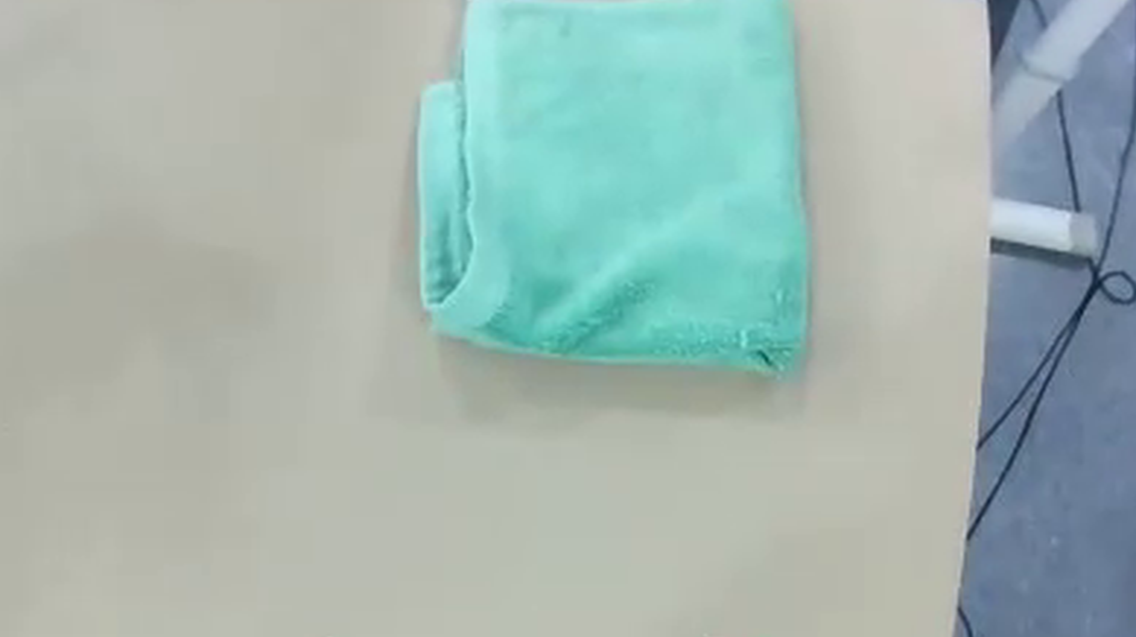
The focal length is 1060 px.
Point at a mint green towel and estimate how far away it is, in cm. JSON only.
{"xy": [611, 147], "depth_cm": 47.5}
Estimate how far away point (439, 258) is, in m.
0.466
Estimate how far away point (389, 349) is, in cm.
48.7
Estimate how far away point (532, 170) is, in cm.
47.5
